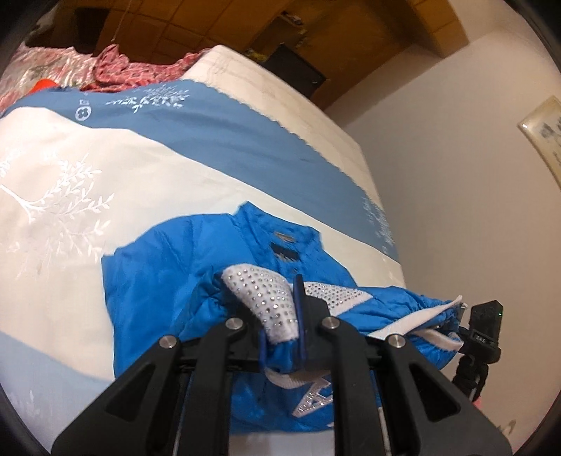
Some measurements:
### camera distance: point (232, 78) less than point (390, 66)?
Yes.

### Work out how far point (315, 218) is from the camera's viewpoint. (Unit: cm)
49.2 cm.

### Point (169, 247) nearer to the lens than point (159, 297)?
No.

